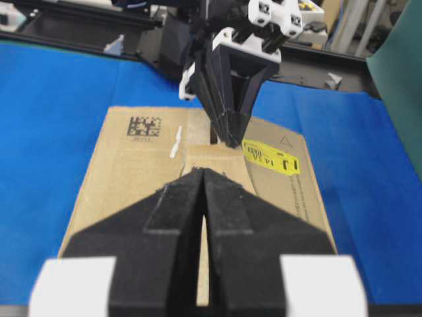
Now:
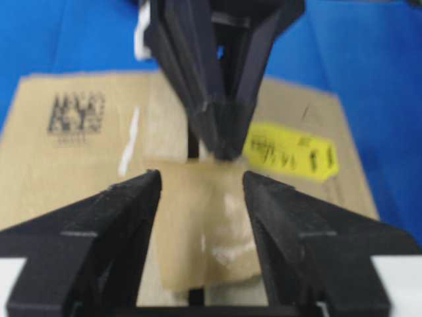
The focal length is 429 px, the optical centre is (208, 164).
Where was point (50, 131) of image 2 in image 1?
[128, 133]
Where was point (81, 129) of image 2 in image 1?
[147, 133]
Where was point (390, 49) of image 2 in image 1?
[352, 125]
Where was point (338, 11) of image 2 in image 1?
[315, 97]
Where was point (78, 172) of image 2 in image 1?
[146, 154]
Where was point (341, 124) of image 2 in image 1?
[305, 149]
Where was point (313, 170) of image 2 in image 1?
[285, 168]
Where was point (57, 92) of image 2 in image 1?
[132, 114]
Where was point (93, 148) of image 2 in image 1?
[154, 143]
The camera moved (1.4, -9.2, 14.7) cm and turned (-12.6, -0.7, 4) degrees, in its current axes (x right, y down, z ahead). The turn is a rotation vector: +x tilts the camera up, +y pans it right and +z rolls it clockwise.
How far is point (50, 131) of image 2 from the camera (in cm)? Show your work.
Match in image 1: (128, 133)
Lens distortion: small
With the camera's turn undone = (128, 133) rotated by (12.6, 0.7, -4) degrees = (125, 41)
Disparity in y = 41 − 131 = -90 px
Pixels from centre = 41 − 164 = -123 px
Depth = (focal length × move down − pixels from centre × move ahead) / disparity = (429 × (-9.2) − (-123) × 14.7) / (-90) = (-3946.8 − (-1808.1)) / (-90) = -2138.7 / (-90) = 23.8 cm
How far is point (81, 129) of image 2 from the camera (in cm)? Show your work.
Match in image 1: (147, 133)
Lens distortion: small
With the camera's turn undone = (147, 133) rotated by (12.6, 0.7, -4) degrees = (145, 40)
Disparity in y = 40 − 129 = -89 px
Pixels from centre = 40 − 164 = -124 px
Depth = (focal length × move down − pixels from centre × move ahead) / disparity = (429 × (-9.2) − (-124) × 14.7) / (-89) = (-3946.8 − (-1822.8)) / (-89) = -2124 / (-89) = 23.9 cm
